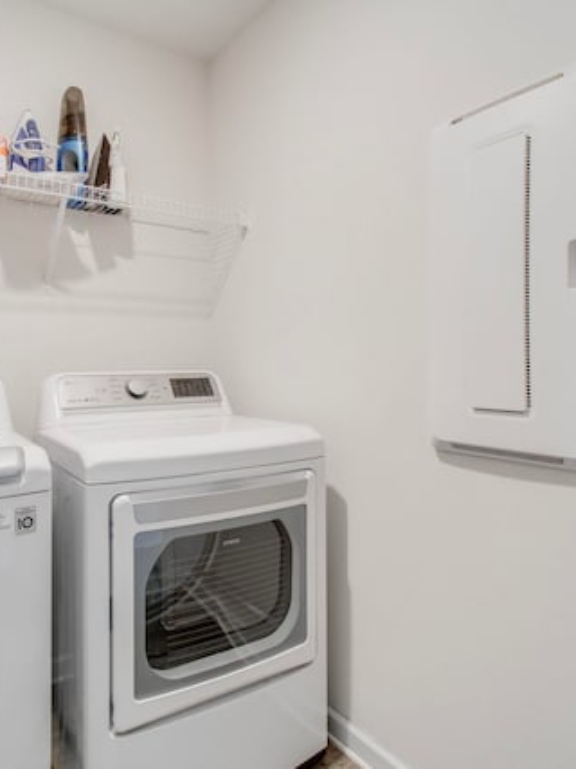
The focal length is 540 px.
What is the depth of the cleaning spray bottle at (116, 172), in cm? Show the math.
Edge pixels: (117, 130), (117, 211)
Physical size ≈ 29.2 cm
Size in pixels = 211 - 130 = 81 px
Depth = focal length * physical size / size in pixels = 540 * 29.2 / 81 = 194.7 cm
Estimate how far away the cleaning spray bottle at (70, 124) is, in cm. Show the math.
Edge pixels: (77, 86), (71, 173)
Physical size ≈ 29.7 cm
Size in pixels = sqrt((77 - 71)^2 + (173 - 86)^2) = 87 px
Depth = focal length * physical size / size in pixels = 540 * 29.7 / 87 = 184.3 cm
